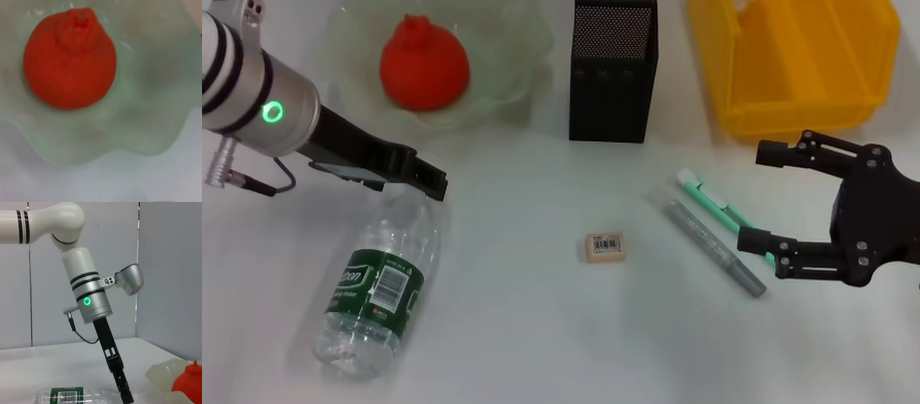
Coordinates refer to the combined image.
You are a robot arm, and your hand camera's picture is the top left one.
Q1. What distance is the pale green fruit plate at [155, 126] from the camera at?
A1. Roughly 21.0 centimetres.

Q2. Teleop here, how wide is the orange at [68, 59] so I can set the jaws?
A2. Roughly 7.9 centimetres.

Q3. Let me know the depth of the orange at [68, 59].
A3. Roughly 18.8 centimetres.

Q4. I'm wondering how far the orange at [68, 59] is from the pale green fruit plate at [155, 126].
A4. Roughly 8.9 centimetres.

